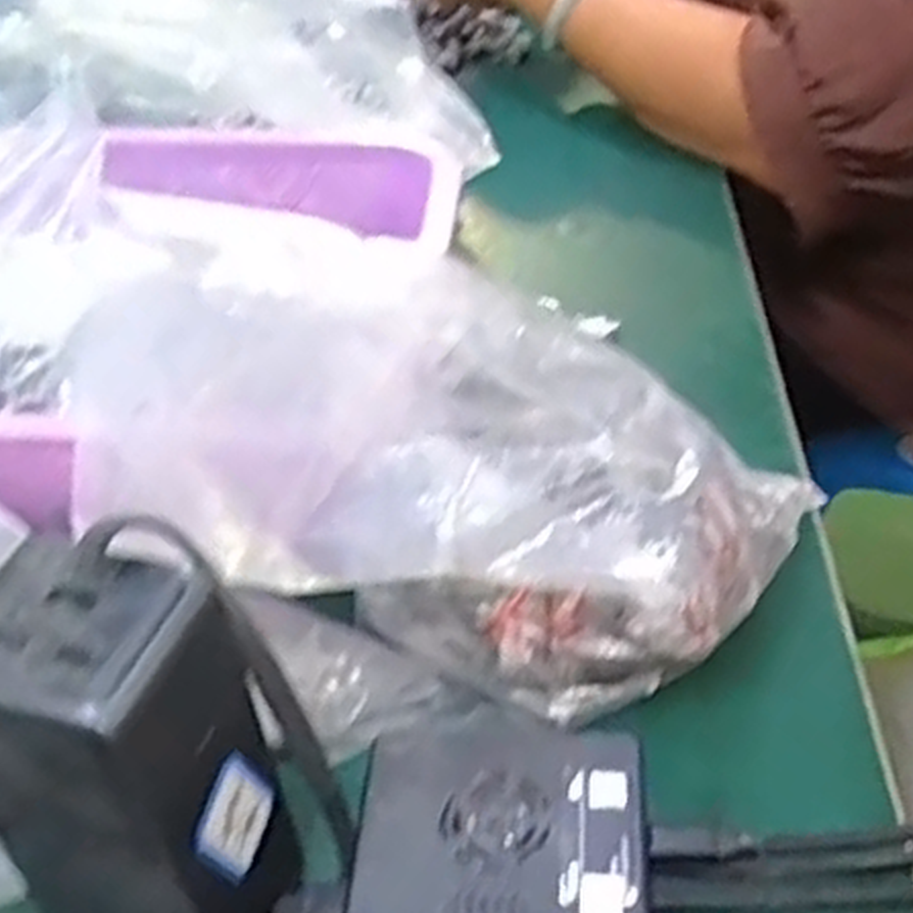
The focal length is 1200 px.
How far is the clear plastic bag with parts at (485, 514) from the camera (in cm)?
40.5
